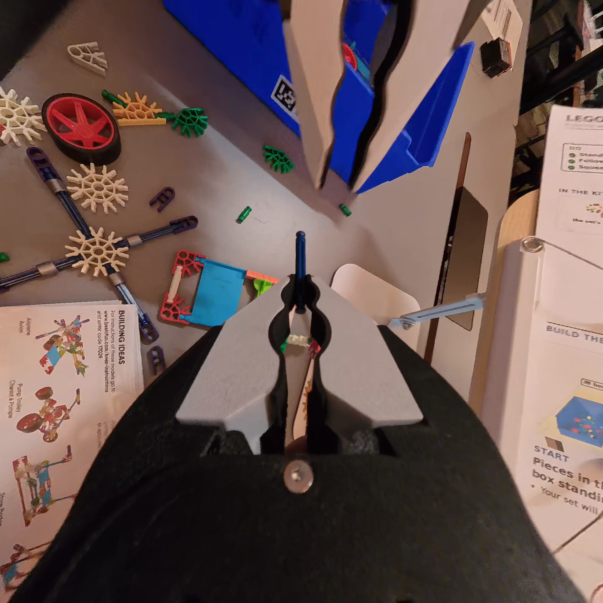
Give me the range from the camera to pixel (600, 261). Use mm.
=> 177 mm
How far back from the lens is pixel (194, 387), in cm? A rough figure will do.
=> 7 cm
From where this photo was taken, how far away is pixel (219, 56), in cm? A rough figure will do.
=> 25 cm
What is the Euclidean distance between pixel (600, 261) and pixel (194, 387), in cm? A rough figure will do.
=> 27 cm
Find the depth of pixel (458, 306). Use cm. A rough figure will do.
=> 25 cm
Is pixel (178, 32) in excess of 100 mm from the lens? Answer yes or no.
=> yes
